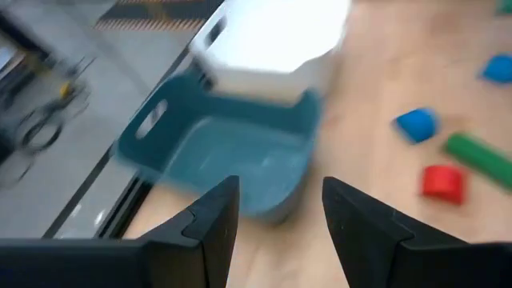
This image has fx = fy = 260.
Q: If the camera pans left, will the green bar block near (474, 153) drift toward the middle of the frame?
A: no
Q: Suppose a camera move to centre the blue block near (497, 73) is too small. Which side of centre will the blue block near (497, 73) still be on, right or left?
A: right
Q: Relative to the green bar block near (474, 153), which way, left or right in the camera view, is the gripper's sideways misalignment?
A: left
